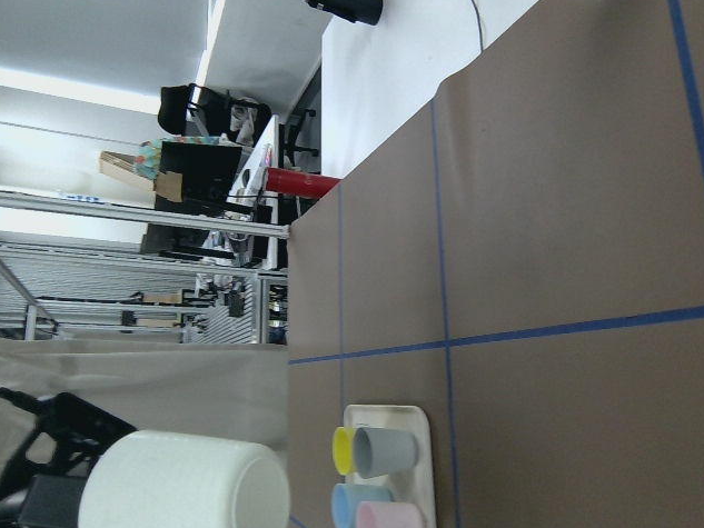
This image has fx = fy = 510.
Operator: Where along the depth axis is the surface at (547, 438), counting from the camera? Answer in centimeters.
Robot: approximately 56.2 cm
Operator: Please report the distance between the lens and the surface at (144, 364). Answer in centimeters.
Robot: approximately 183.1 cm
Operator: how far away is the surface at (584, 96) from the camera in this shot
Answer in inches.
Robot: approximately 21.7 in
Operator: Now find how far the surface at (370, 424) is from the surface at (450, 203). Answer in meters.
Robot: approximately 0.439 m
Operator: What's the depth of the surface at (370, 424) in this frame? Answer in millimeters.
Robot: approximately 947 mm
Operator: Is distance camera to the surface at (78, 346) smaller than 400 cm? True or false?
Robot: true
